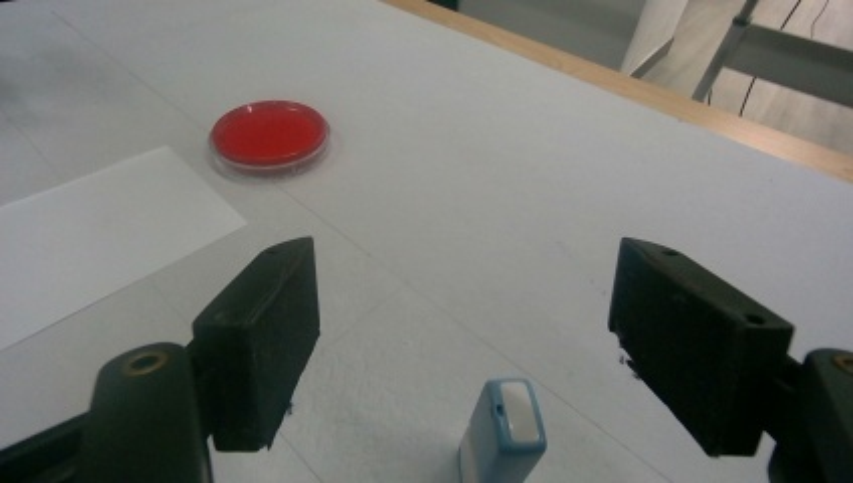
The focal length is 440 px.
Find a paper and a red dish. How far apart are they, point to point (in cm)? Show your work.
Paper: at (91, 242), depth: about 23.6 cm
Red dish: at (270, 137), depth: about 29.4 cm
Offset across the image: about 10.5 cm
Depth offset = 29.4 - 23.6 = 5.8 cm
Distance = sqrt(offset across the image^2 + depth offset^2) = sqrt(10.5^2 + 5.8^2) = 12.0 cm
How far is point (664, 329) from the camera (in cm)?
8.3
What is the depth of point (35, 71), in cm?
35.9
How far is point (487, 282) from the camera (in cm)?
23.5
